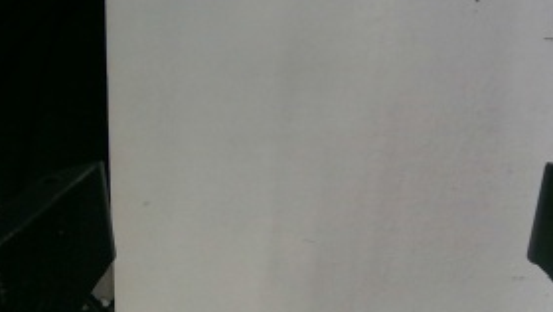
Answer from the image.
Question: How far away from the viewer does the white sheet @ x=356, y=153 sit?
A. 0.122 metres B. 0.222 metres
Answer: B.

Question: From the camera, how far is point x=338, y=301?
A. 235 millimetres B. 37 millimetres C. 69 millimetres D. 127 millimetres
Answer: A.

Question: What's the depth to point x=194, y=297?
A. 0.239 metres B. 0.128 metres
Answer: A.

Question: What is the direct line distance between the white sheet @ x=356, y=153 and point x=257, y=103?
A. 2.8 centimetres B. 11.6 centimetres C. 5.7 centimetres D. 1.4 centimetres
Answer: C.

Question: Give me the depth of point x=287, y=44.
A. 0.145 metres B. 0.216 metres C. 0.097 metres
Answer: B.

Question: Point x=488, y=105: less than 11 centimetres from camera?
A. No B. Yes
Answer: A.

